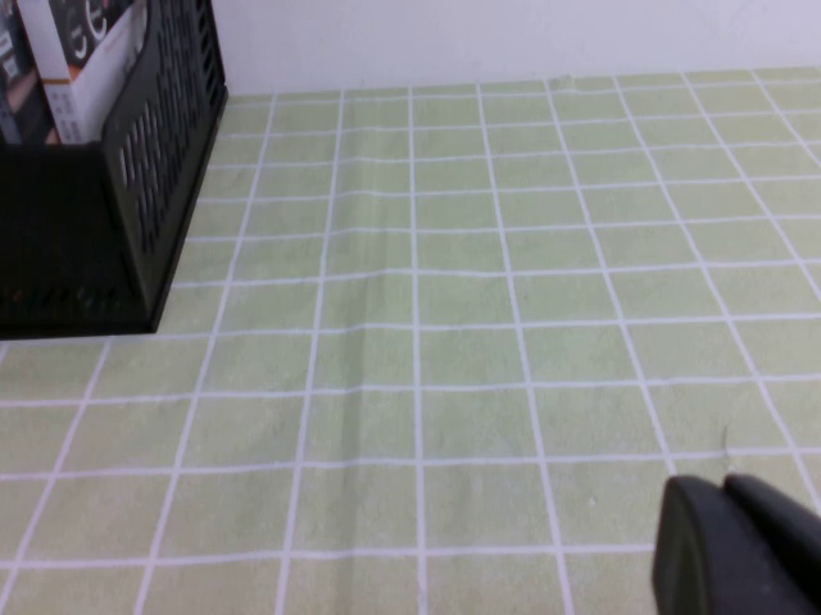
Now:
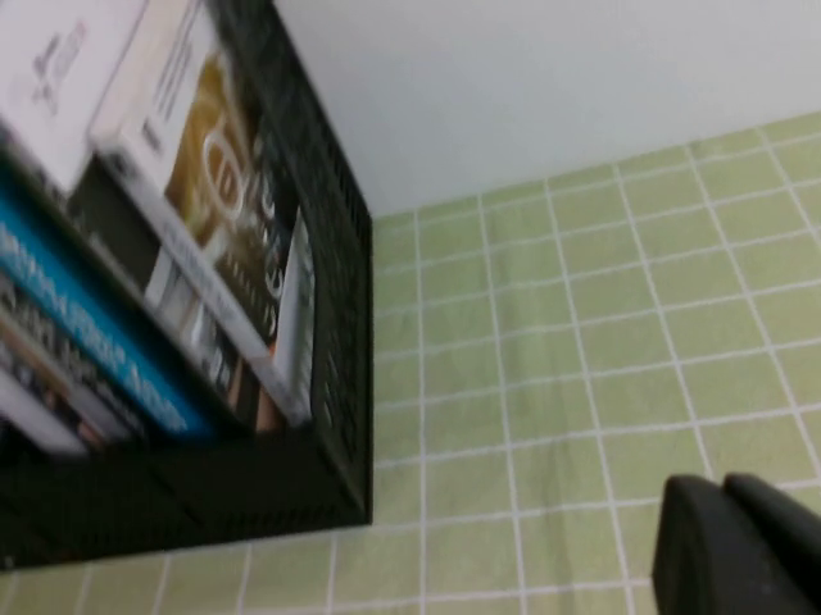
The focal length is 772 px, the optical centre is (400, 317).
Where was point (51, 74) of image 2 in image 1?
out of view
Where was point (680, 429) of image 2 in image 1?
[494, 277]
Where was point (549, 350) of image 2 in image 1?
[382, 210]
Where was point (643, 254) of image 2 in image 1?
[488, 150]
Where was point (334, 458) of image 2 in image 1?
[121, 207]
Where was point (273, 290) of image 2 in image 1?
[93, 26]
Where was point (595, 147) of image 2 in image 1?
[460, 64]
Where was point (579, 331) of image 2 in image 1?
[414, 199]
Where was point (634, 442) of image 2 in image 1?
[448, 284]
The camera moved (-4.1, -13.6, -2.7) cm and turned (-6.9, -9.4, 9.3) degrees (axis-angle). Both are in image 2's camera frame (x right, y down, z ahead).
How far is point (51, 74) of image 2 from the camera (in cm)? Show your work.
In image 1: out of view, so can't triangulate
Depth by eye: about 27.4 cm
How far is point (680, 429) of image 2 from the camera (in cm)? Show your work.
In image 1: (494, 277)
Lens distortion: small
Corrected for the turn = (494, 277) rotated by (6.9, 9.4, -9.3) degrees = (612, 154)
Parallax in y = 154 - 429 = -275 px
Pixels from centre = 154 - 317 = -163 px
Depth = (focal length * move down - pixels from centre * move ahead) / parallax = (772 * (-13.6) - (-163) * (-2.7)) / (-275) = (-10499.2 - 440.1) / (-275) = -10939.3 / (-275) = 39.8 cm
